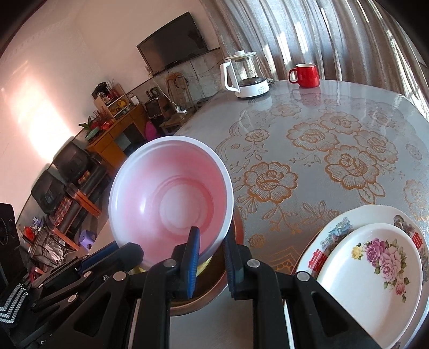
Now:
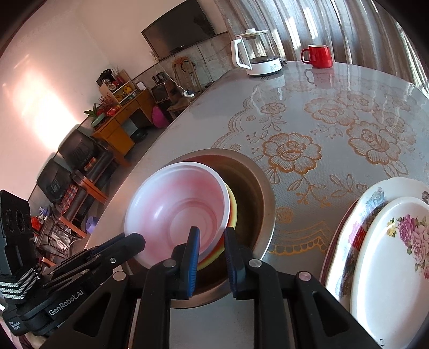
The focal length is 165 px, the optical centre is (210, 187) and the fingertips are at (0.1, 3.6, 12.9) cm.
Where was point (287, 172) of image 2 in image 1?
[263, 201]
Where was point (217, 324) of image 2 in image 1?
[208, 330]
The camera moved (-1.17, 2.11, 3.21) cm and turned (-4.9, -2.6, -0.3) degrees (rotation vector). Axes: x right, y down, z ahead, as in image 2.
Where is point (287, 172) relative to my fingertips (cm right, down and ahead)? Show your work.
Match in image 1: (263, 201)
Lens distortion: too large to triangulate
Depth by eye ~ 19.8 cm
Right of the camera ~ 9.9 cm
Down from the camera ~ -2.0 cm
From the fingertips = (right, down, depth) - fingertips = (9.9, -2.0, 19.8) - (0.1, 3.6, 12.9) = (9.8, -5.6, 6.9) cm
Between the fingers? no
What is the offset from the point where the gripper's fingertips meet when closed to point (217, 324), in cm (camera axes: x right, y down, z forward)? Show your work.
Match in image 1: (208, 330)
Lens distortion: too large to triangulate
Depth by eye ~ 12.1 cm
Right of the camera ~ 0.6 cm
Down from the camera ~ 13.5 cm
From the fingertips = (right, down, depth) - fingertips = (0.6, 13.5, 12.1) - (0.1, 3.6, 12.9) = (0.5, 9.9, -0.8) cm
Between the fingers? no
